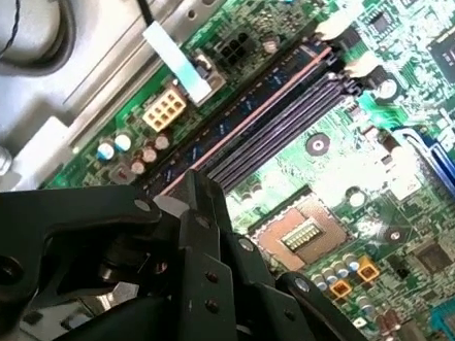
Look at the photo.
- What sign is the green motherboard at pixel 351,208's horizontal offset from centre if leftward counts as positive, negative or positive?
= negative
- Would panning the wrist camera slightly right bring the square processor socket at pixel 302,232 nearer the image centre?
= yes
